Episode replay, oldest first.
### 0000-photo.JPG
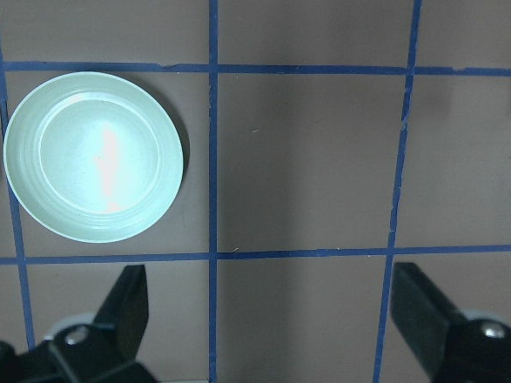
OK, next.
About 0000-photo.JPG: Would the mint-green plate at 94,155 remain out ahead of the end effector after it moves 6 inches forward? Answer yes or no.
Yes.
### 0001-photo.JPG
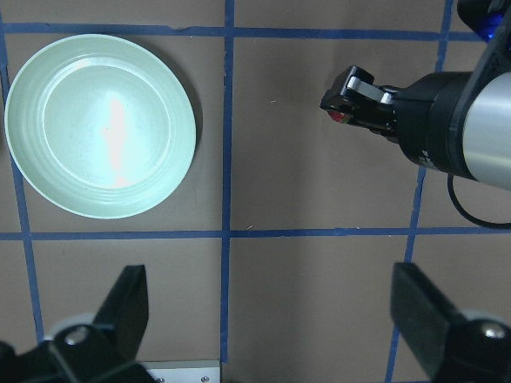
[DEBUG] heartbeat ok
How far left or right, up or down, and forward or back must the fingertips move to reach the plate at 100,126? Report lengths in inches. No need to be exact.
7 to the left, 1 up, 12 forward
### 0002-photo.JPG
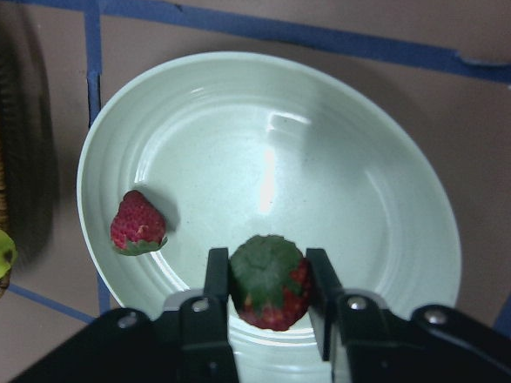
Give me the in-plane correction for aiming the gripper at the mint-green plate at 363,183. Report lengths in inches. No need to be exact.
2 to the right, 1 up
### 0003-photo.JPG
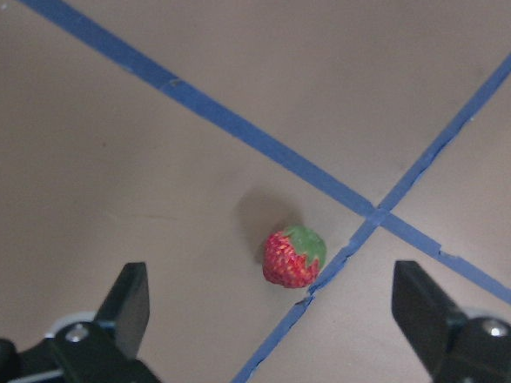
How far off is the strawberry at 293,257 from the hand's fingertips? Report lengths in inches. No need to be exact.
2
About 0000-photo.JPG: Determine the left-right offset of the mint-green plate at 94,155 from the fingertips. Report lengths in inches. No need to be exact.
7 to the left
